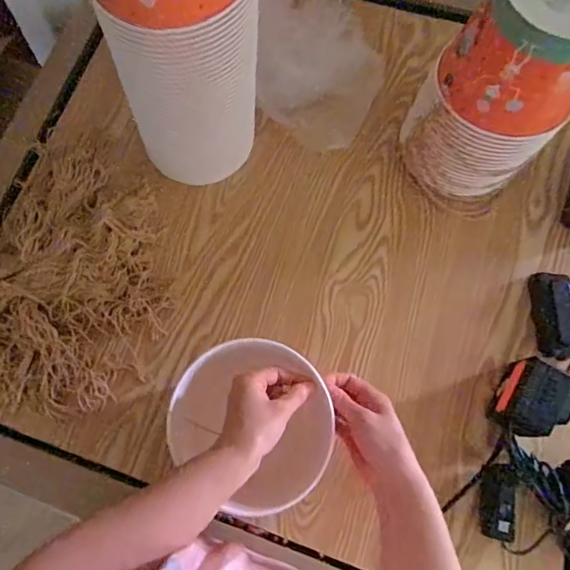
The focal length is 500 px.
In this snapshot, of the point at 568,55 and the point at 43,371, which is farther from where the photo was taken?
the point at 43,371

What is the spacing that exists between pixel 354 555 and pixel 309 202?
432 millimetres

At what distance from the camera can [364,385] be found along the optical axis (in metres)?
0.522

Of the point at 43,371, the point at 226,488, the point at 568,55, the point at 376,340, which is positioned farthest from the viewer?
the point at 376,340

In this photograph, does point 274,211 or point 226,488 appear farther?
point 274,211

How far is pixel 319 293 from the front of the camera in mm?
663

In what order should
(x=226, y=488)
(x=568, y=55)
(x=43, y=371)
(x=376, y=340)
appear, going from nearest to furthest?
(x=226, y=488) → (x=568, y=55) → (x=43, y=371) → (x=376, y=340)

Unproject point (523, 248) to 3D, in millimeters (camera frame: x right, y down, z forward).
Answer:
(309, -52, 700)

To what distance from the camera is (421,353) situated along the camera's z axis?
656mm

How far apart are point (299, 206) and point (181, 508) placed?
1.366ft

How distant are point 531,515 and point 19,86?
0.835m

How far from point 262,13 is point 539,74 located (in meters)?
0.352

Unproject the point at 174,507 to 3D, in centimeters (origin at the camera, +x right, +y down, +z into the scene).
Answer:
(-9.8, 18.9, 43.0)

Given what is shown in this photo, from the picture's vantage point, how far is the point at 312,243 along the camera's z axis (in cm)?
68.1

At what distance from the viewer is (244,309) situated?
2.121 feet

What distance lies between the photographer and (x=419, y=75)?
75.5cm

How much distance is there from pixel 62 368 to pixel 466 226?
0.560 meters

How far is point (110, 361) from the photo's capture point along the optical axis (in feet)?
1.972

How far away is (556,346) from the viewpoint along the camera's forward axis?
65.0 cm

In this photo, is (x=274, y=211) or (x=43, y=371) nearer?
(x=43, y=371)

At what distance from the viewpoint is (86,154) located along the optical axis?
653 millimetres

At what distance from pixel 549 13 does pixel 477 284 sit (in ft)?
1.064

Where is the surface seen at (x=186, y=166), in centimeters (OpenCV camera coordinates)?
(-13.7, -16.3, 65.7)
